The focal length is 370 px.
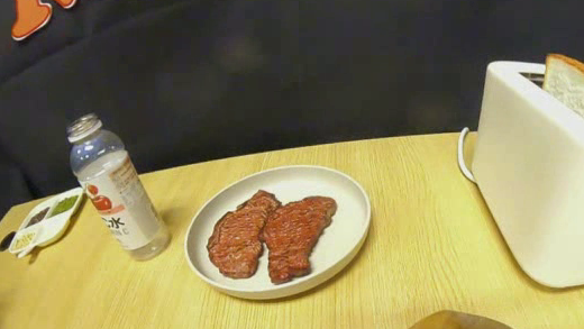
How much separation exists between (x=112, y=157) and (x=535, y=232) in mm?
409

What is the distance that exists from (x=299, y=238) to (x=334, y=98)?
293mm

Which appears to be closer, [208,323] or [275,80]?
[208,323]

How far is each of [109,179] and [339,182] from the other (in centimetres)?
26.1

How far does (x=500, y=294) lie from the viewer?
0.25 metres

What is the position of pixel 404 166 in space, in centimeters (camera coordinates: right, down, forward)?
(14.9, 0.1, 46.6)

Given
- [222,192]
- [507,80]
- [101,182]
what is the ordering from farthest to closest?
[222,192] > [101,182] > [507,80]

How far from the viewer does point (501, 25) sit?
448 mm

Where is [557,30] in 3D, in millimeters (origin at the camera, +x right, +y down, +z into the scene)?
(392, -273, 427)

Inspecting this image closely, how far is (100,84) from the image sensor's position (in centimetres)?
57.3

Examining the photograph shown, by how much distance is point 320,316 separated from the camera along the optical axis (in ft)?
0.92

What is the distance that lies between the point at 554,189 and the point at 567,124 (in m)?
0.06

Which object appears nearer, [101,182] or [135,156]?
[101,182]

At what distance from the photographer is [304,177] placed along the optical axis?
448mm

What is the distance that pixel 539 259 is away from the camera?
22.8cm

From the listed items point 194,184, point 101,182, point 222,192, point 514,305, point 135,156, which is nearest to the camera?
point 514,305

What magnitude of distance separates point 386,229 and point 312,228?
0.08 m

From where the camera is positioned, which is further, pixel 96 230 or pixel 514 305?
pixel 96 230

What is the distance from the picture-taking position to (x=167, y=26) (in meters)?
0.51

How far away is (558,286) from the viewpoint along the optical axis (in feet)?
0.74

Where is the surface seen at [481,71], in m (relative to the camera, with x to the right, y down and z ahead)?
(0.281, -0.180, 0.496)

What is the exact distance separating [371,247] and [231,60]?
15.10 inches

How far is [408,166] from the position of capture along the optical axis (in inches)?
18.27
